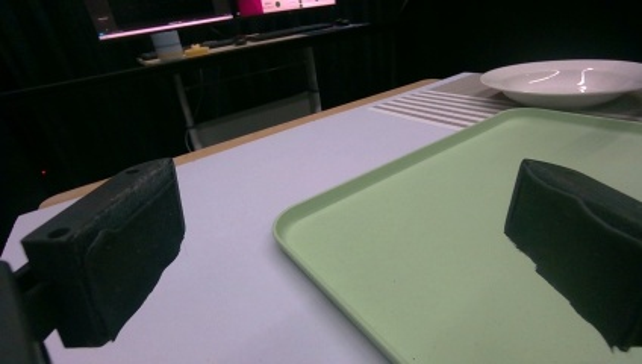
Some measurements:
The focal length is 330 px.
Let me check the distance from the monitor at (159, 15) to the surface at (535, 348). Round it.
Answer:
68 inches
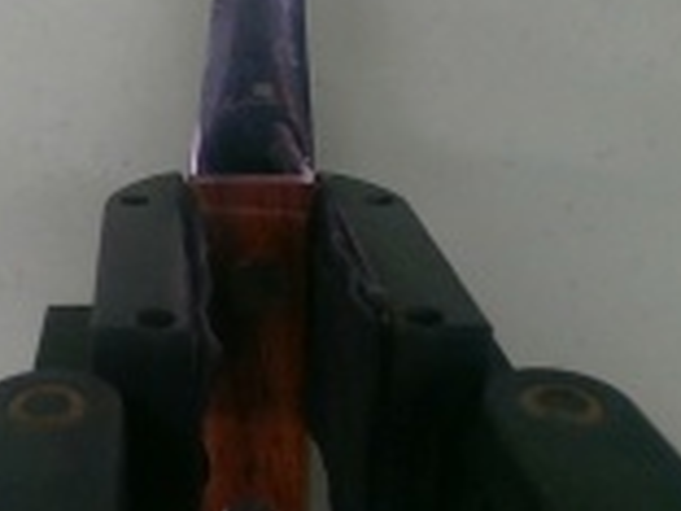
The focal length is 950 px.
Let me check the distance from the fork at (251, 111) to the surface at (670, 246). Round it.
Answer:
2 inches
